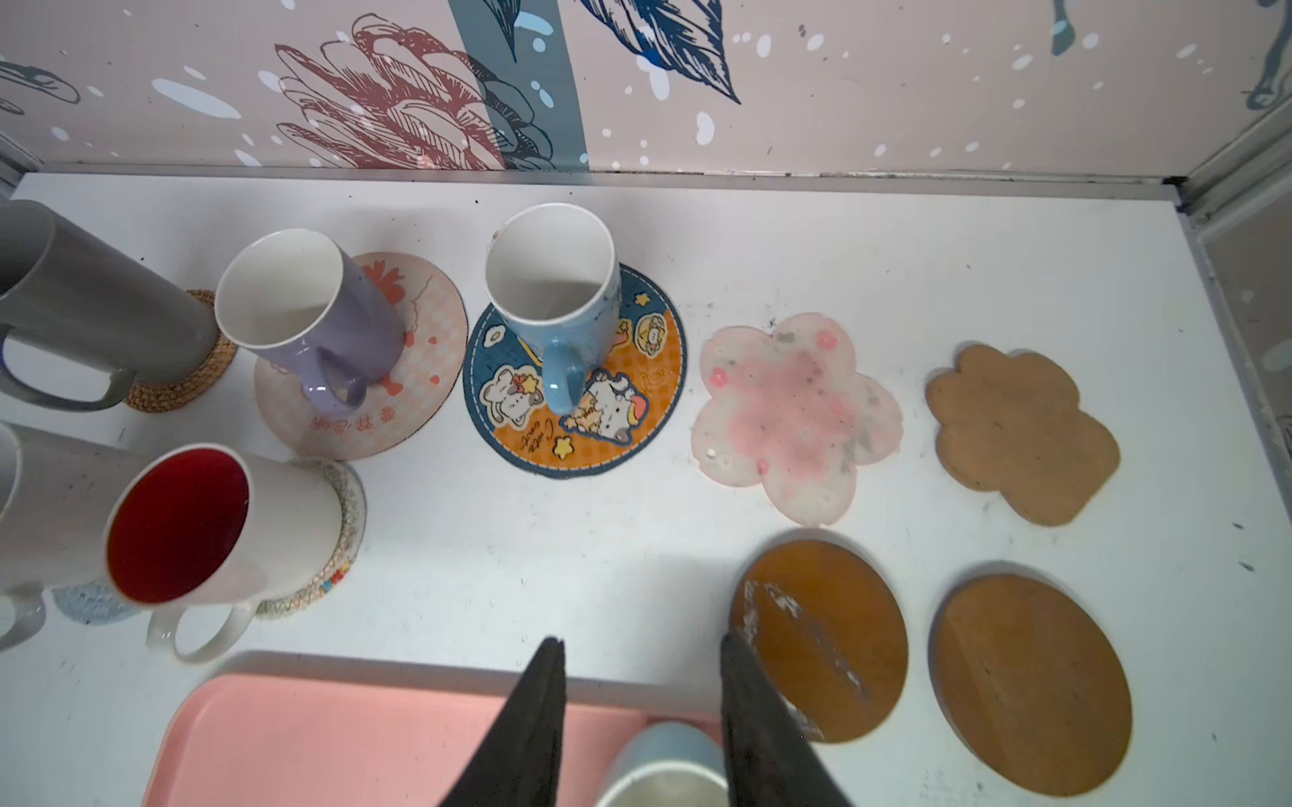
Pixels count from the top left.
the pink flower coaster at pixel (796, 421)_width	14.9 cm
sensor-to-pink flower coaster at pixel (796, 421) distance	33.9 cm
